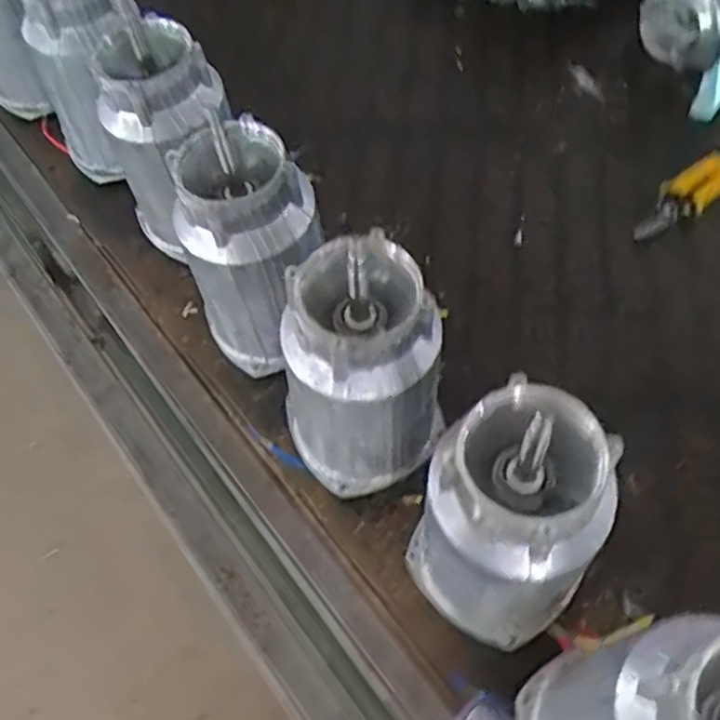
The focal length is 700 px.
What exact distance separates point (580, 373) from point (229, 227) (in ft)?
1.222

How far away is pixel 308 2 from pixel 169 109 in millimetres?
474

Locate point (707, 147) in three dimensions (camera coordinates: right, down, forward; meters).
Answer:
(0.402, -0.246, 0.809)

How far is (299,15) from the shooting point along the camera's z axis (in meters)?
0.990

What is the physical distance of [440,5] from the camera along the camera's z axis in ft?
3.494

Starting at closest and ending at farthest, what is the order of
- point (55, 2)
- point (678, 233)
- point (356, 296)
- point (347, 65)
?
point (356, 296), point (55, 2), point (678, 233), point (347, 65)

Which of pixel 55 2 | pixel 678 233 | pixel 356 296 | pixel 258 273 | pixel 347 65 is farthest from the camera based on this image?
pixel 347 65

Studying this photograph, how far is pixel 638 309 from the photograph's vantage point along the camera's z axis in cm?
70.5

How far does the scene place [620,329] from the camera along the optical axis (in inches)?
27.63

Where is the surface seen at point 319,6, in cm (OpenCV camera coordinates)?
(-5.9, -51.4, 101.6)

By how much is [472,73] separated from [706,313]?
0.440 meters

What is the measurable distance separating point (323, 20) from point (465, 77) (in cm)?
25.8

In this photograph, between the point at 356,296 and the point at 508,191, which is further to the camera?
the point at 508,191

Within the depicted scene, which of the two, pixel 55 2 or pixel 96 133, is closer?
pixel 55 2

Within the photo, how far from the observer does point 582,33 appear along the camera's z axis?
2.996ft

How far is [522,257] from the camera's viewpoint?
29.68 inches

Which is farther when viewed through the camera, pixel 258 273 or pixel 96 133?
pixel 96 133

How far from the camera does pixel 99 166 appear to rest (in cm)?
83.8

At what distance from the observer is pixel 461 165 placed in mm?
814

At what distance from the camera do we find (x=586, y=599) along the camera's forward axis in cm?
57.7

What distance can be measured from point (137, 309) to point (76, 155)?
0.226 m

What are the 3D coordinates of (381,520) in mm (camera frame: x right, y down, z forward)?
(19, 142, 621)

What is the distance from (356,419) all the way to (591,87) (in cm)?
58.7
